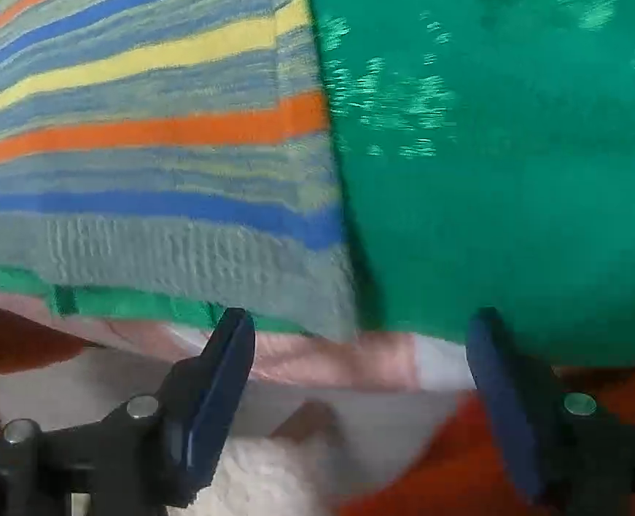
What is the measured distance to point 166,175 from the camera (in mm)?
145

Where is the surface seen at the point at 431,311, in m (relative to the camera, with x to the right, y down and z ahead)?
(0.031, 0.015, 0.121)

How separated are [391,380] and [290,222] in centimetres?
5.9

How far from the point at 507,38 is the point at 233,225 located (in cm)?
9.9

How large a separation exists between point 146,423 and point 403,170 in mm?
88

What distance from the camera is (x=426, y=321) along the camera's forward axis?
0.12 metres

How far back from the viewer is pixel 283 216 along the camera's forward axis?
130 millimetres

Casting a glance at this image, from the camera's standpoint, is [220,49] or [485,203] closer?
[485,203]

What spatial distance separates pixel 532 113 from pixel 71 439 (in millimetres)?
132

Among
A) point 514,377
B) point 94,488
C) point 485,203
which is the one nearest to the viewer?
point 94,488

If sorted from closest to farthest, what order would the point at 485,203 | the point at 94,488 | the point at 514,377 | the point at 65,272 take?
the point at 94,488, the point at 514,377, the point at 485,203, the point at 65,272

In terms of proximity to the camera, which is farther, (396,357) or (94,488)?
(396,357)

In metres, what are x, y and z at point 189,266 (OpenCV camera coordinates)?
(-0.042, 0.003, 0.144)

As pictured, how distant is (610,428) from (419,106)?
0.305 ft

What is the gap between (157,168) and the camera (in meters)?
0.14

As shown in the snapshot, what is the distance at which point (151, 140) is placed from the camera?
145 mm

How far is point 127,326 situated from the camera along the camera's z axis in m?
0.18

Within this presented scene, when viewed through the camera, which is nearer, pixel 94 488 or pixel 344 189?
pixel 94 488

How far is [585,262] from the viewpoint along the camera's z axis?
0.10 m

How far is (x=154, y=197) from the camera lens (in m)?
0.15

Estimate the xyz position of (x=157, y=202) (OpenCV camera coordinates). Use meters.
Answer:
(-0.055, -0.018, 0.147)

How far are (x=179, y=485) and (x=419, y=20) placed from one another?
0.425 feet

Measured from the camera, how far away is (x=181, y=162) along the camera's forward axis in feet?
0.47
